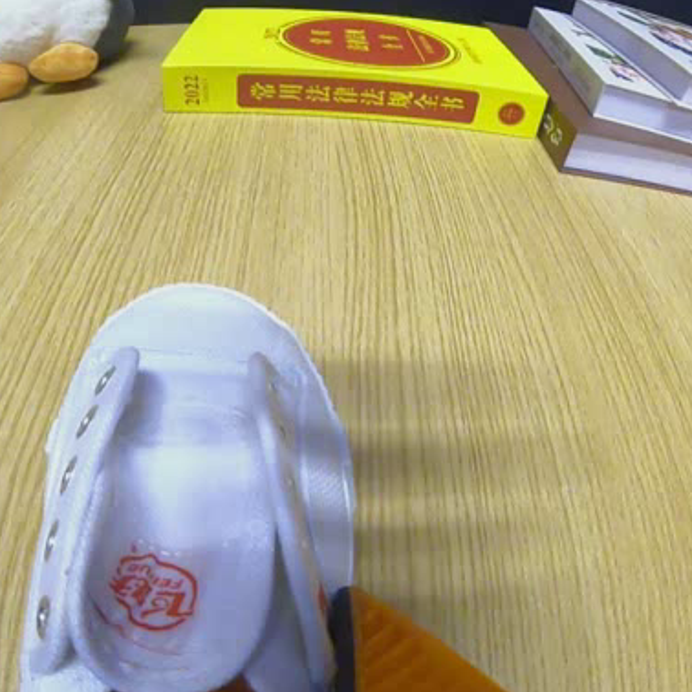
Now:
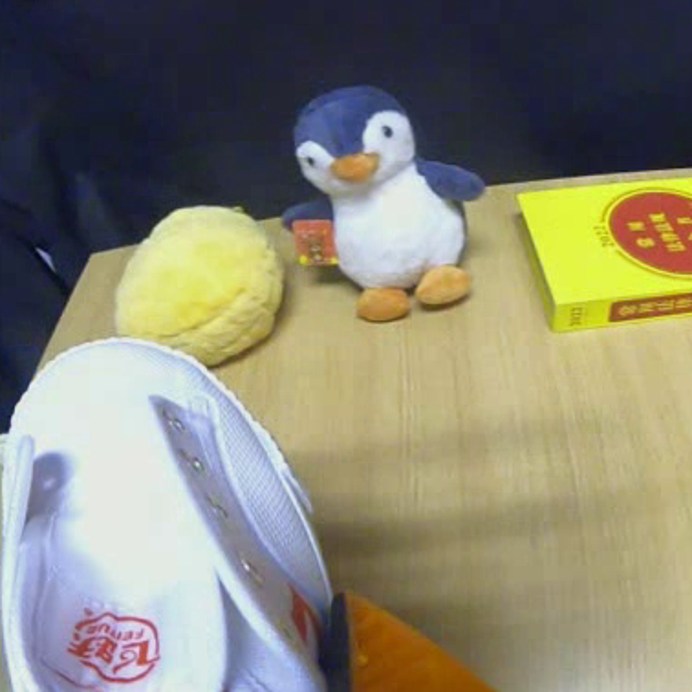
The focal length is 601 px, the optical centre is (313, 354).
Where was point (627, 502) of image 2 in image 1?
[140, 277]
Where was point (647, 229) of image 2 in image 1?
[332, 35]
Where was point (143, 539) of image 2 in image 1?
moved
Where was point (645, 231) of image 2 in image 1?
[328, 36]
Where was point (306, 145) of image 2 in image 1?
out of view
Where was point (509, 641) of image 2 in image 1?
out of view
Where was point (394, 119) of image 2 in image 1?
out of view
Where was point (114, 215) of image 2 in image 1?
out of view
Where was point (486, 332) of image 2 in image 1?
[86, 113]
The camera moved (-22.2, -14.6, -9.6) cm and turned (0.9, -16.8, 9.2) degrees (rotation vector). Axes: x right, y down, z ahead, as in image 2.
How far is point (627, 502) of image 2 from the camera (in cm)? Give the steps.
In image 1: (140, 277)
Lens distortion: too large to triangulate
Depth by eye ≈ 36.7 cm
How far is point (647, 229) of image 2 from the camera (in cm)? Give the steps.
In image 1: (332, 35)
Lens distortion: too large to triangulate
Depth by eye ≈ 48.5 cm
